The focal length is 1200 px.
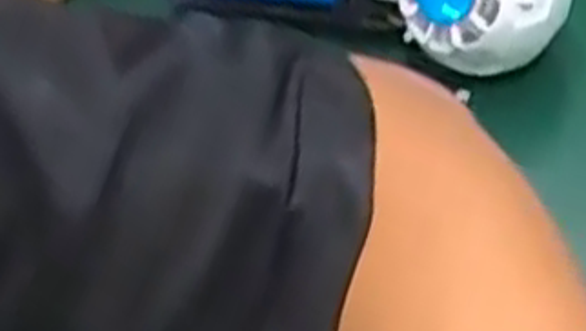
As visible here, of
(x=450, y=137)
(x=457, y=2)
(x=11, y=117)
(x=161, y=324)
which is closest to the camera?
(x=11, y=117)

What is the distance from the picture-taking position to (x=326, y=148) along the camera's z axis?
0.315 metres

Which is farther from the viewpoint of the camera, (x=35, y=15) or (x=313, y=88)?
(x=313, y=88)

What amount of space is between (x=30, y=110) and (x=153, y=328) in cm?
6.3

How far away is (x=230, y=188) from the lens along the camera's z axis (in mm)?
299

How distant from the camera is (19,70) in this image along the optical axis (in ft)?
0.897

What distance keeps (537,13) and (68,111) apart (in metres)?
0.214

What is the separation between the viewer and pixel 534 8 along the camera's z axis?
435mm

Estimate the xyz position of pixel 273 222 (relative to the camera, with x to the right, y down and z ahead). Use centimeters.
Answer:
(-0.5, 1.5, 30.7)

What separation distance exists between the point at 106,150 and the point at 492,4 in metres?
0.190

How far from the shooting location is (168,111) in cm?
29.2

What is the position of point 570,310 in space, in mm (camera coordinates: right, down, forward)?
(66, 34, 281)

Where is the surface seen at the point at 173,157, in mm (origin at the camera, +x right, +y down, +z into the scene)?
(-28, -2, 292)

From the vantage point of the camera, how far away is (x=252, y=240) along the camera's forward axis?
1.006 ft

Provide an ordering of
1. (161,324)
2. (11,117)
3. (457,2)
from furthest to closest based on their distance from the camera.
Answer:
(457,2), (161,324), (11,117)

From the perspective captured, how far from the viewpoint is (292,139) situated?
0.311 m

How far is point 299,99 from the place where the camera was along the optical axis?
0.318 meters

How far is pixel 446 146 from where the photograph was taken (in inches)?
12.99

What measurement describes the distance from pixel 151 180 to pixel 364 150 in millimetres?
62

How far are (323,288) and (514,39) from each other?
149 millimetres

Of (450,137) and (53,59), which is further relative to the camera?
(450,137)

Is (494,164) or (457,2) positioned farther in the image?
(457,2)

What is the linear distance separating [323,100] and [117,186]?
0.215ft
